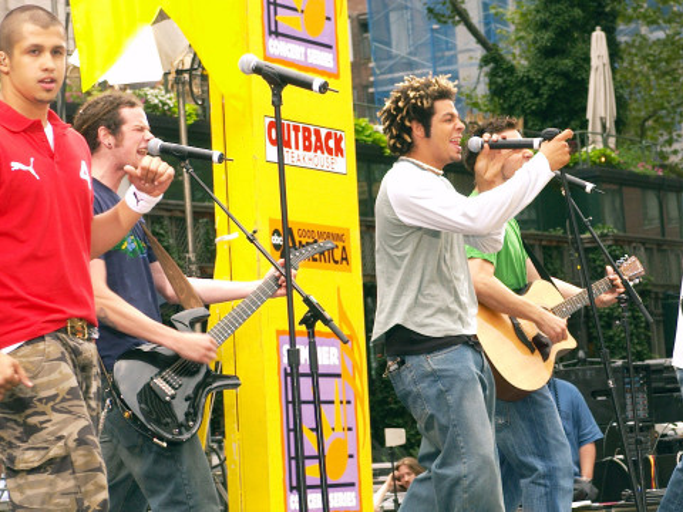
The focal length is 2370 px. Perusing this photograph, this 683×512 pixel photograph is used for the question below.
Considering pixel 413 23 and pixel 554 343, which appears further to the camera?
pixel 413 23

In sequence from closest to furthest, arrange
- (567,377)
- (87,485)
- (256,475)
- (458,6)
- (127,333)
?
(87,485) → (127,333) → (256,475) → (567,377) → (458,6)

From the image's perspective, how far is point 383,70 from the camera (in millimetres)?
59556

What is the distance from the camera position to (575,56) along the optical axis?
49.7 meters

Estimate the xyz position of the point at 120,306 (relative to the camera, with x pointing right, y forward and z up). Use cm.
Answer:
(-83, 893, -19)

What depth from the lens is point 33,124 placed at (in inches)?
290

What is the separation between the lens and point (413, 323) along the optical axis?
9381 millimetres

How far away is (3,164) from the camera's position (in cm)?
712

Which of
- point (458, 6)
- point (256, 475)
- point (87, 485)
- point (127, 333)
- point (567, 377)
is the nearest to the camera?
point (87, 485)

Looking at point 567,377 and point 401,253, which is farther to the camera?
point 567,377

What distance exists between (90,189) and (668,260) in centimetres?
3790

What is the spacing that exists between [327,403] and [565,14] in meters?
39.6

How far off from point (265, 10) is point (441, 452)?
8.69 feet

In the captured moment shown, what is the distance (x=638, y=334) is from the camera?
42.3m

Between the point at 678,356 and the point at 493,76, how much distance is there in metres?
39.4

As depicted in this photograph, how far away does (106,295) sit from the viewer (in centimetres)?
893

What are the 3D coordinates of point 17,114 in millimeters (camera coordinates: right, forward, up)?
(-998, 7331, 437)

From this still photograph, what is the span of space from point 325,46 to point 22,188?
15.3 feet

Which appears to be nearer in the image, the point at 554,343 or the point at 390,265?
the point at 390,265

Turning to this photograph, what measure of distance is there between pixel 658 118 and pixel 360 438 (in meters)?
42.7

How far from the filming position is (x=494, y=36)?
62.1 metres

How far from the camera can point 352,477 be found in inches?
450

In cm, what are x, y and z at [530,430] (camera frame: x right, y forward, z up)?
(90, 1127, -83)
